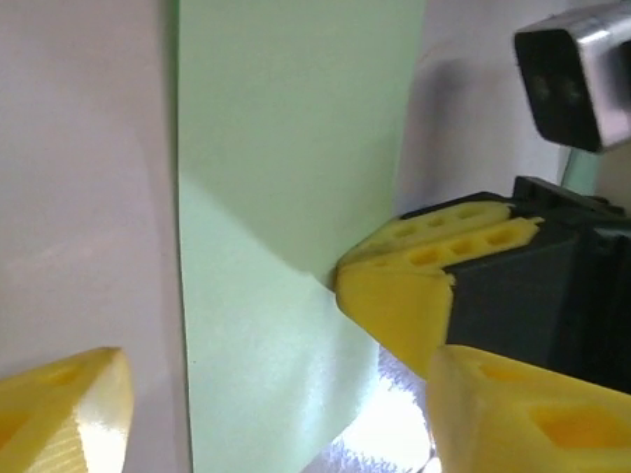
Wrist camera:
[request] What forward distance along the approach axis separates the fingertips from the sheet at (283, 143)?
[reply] 67 mm ahead.
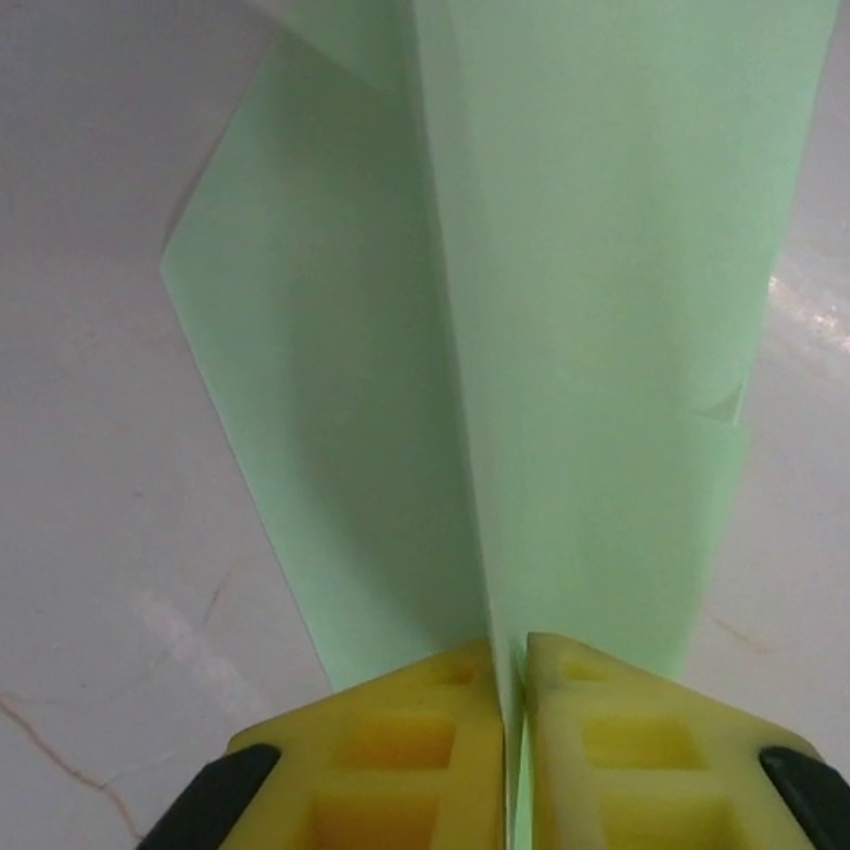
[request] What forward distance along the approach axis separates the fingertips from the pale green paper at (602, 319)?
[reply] 33 mm ahead.
